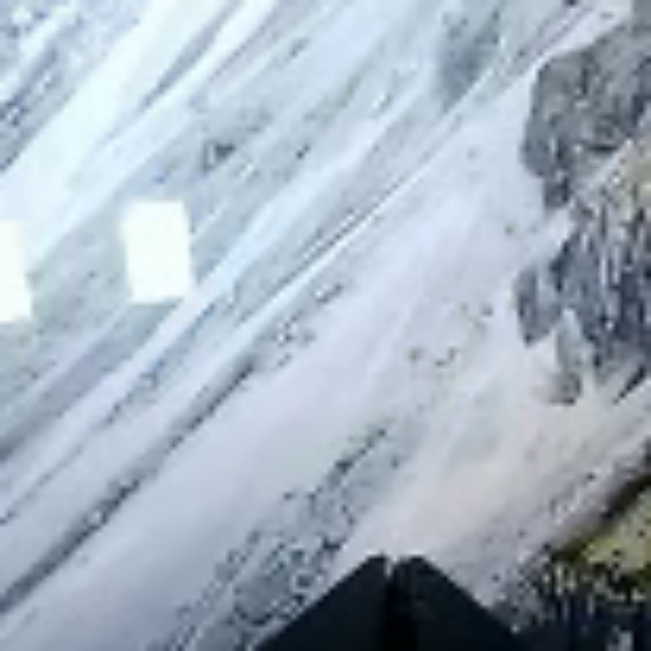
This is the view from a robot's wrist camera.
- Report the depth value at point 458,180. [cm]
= 42.6
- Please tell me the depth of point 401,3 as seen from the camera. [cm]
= 41.1
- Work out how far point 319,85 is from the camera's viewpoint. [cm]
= 41.3
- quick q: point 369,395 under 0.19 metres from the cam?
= No.
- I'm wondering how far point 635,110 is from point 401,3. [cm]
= 7.4
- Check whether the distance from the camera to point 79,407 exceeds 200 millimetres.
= Yes.
